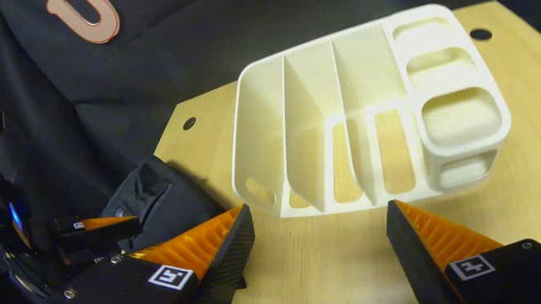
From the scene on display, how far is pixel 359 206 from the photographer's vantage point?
355 mm

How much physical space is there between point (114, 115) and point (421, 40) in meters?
1.171

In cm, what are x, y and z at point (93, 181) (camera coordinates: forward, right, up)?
(87.3, -71.7, -17.7)

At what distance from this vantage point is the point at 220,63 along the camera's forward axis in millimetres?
697

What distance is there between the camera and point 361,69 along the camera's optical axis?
37.3 cm

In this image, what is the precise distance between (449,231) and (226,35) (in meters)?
0.652

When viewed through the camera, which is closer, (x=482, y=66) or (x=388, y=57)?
(x=482, y=66)

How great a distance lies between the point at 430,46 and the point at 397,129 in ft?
0.579

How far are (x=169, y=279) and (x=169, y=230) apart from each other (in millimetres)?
463

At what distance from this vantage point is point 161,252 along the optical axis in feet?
0.352

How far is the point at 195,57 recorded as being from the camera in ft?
2.217

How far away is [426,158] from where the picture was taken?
0.233 meters

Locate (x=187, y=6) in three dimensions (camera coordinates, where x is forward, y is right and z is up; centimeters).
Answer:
(50.3, -21.4, 37.4)

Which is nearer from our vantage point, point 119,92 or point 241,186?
point 241,186

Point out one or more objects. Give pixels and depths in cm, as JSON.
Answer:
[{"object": "schoolbag", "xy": [161, 195], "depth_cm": 55.1}, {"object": "bookshelf", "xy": [364, 114], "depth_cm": 44.1}]

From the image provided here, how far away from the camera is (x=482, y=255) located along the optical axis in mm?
68

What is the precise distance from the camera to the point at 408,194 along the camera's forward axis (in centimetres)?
31.9

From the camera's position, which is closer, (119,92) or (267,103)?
(267,103)
